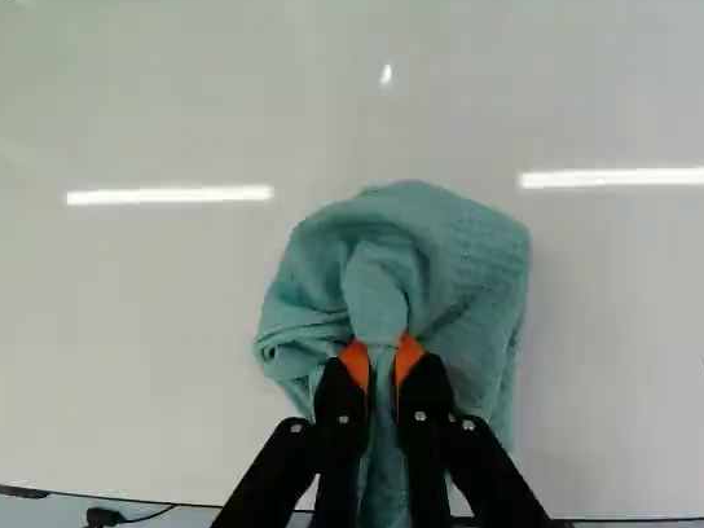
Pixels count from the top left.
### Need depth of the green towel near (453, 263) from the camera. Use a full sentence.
Seen from the camera, the green towel near (453, 263) lies at a depth of 16.2 centimeters.

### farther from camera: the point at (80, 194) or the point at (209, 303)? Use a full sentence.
Of the point at (80, 194) and the point at (209, 303), the camera is farther from the point at (80, 194).

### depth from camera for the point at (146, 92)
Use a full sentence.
From the lens, the point at (146, 92) is about 28.6 centimeters away.

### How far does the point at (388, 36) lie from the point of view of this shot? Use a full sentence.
The point at (388, 36) lies at roughly 25.1 centimeters from the camera.

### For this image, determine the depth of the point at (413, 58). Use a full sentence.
Seen from the camera, the point at (413, 58) lies at a depth of 24.4 centimeters.

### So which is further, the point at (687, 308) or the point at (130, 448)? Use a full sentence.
From the camera's viewpoint, the farther of the point at (687, 308) and the point at (130, 448) is the point at (130, 448).

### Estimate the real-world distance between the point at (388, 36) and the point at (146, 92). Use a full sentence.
The distance separating the point at (388, 36) and the point at (146, 92) is roughly 20.5 centimeters.

